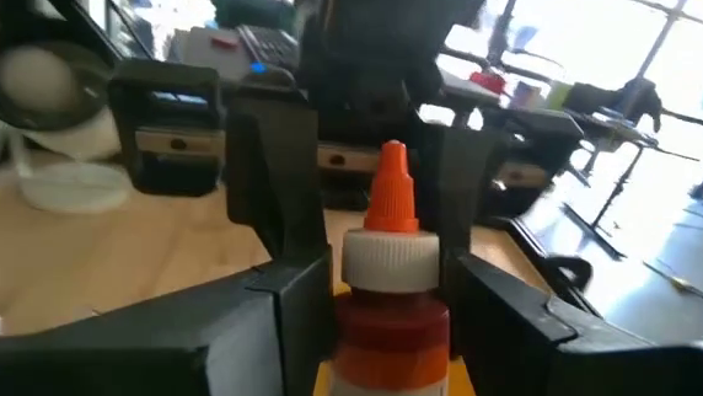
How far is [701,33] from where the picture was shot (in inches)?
126.79

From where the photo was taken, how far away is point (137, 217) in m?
0.462

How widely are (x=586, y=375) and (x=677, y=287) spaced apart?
326.3 cm

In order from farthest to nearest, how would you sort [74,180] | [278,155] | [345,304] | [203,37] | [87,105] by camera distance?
[203,37] > [74,180] > [87,105] > [278,155] > [345,304]

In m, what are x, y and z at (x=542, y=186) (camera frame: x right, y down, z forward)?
(0.088, -0.005, 0.183)

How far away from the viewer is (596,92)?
2391 millimetres

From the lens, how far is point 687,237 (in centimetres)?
324.6

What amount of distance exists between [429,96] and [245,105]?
0.246 feet

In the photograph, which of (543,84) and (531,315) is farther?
(543,84)

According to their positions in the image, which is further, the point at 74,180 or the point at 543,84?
the point at 543,84

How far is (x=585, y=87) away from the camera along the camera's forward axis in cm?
232.1

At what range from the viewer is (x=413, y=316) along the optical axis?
94 millimetres

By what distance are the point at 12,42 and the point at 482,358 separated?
471mm

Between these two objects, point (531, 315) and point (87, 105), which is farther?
point (87, 105)

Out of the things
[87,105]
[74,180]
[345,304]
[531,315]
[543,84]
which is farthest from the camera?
[543,84]

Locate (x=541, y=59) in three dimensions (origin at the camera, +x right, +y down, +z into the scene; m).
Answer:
(1.438, -1.047, 2.983)

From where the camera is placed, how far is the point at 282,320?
6.6 centimetres

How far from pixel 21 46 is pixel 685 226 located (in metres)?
4.472

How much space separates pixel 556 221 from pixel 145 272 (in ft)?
10.115

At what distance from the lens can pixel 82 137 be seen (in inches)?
15.63

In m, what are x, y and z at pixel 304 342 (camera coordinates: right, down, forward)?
(-0.009, 0.027, 0.076)

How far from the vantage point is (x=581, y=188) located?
3.536 meters
